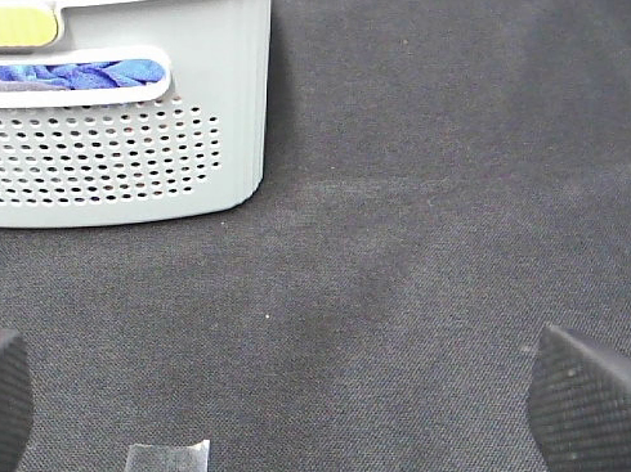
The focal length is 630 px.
Point to a blue cloth, then give the depth in centimetres. Return JSON.
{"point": [66, 73], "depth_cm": 41}
Report the depth value at the basket located at (93, 147). Give it in centimetres. Roughly is fine. Return JSON.
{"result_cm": 37}
